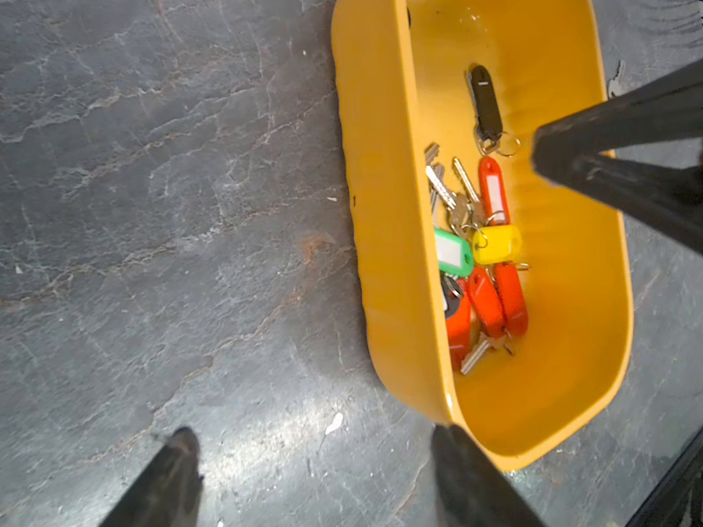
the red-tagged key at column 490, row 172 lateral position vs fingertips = 11.6cm right
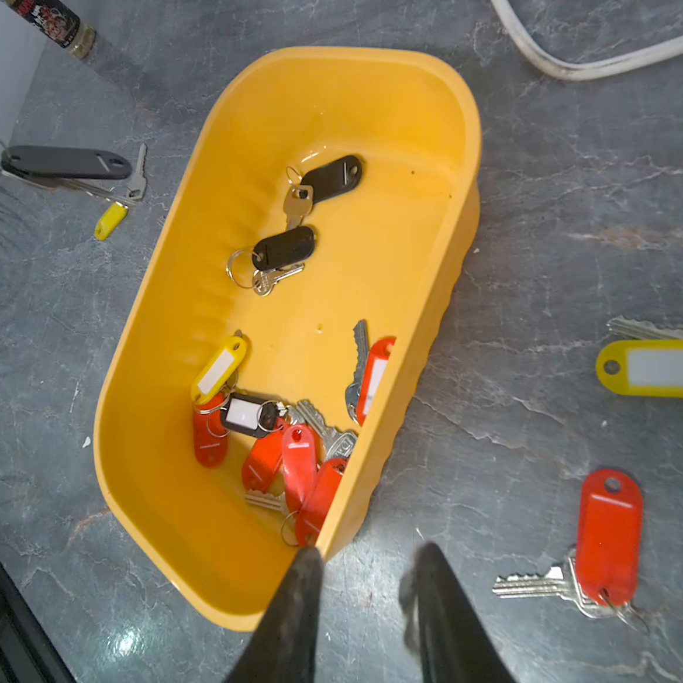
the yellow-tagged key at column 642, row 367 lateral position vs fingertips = 11.4cm right
